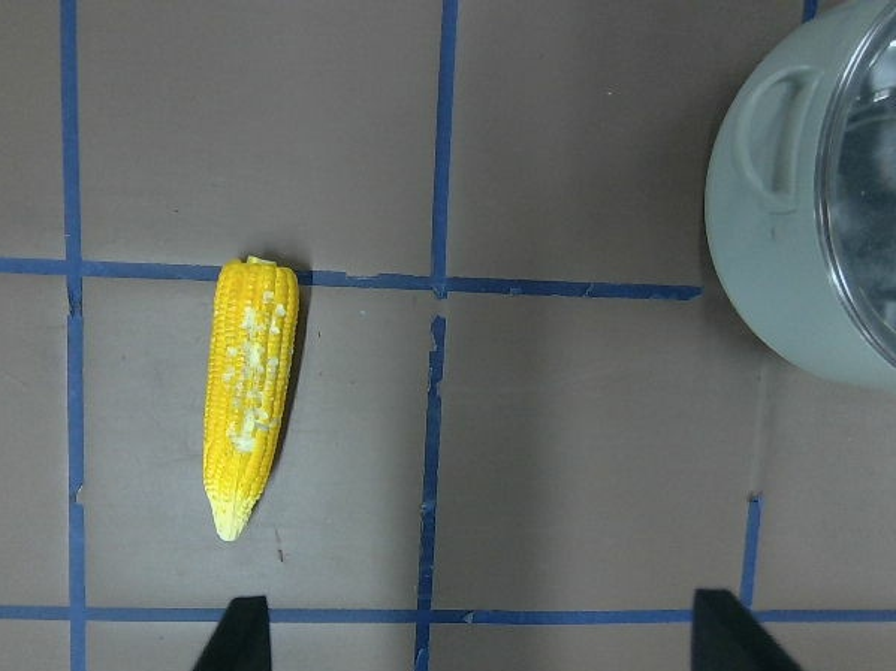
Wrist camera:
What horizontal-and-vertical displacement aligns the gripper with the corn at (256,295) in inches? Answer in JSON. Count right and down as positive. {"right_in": -4.5, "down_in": -2.7}
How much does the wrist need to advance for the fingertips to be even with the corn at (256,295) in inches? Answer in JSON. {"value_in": 10.6}
